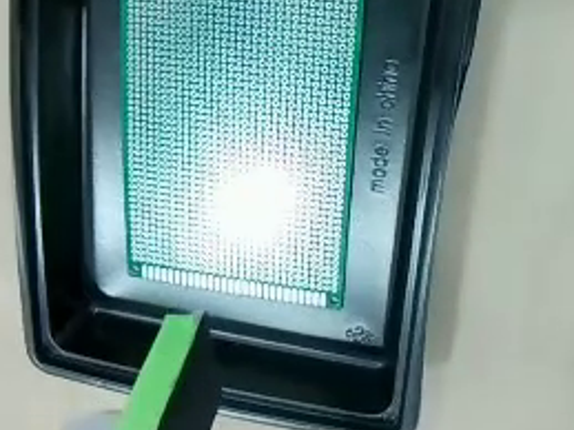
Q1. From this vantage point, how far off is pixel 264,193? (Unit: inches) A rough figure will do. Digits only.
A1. 10

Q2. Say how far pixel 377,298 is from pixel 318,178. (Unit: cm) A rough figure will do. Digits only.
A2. 5

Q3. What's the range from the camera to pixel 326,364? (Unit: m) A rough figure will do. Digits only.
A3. 0.28

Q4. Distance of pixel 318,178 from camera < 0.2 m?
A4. no

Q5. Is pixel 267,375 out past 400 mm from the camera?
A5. no

